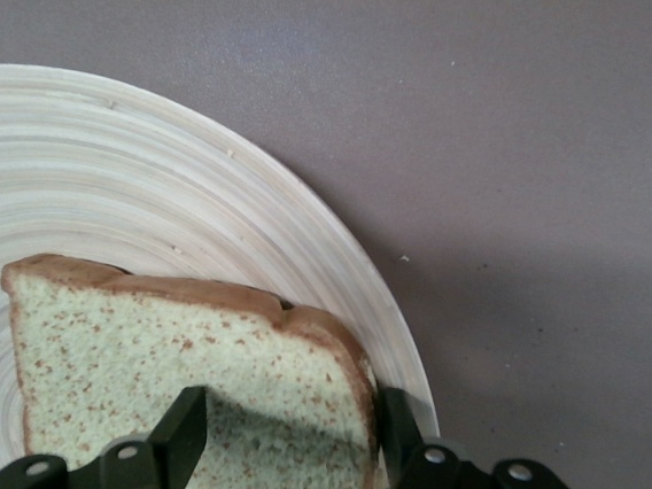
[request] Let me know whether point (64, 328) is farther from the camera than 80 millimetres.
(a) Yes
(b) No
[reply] a
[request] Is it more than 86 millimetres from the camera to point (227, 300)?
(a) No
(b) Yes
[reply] b
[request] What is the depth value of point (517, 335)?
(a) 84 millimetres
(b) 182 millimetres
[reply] b
